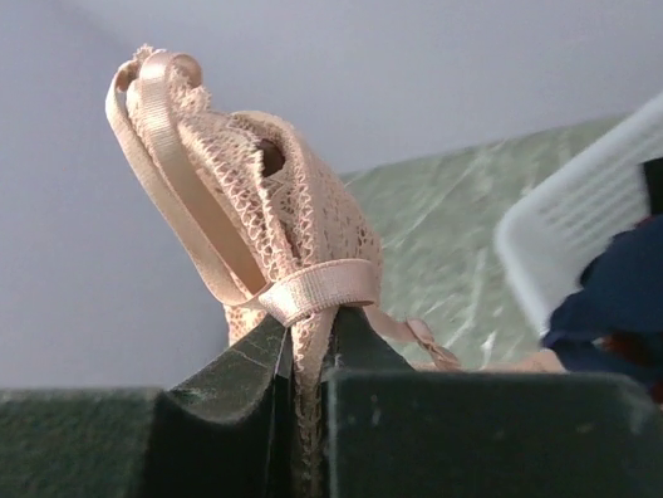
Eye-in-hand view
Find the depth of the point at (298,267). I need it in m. It's 0.118 metres away.
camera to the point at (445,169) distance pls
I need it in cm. Roughly 76.0 centimetres from the viewpoint.
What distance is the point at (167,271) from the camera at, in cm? Its depth is about 89.4 centimetres.
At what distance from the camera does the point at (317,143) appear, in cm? Looks like 90.7 centimetres.
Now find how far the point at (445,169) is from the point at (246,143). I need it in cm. Close to 66.1 centimetres.
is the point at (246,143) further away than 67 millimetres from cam yes
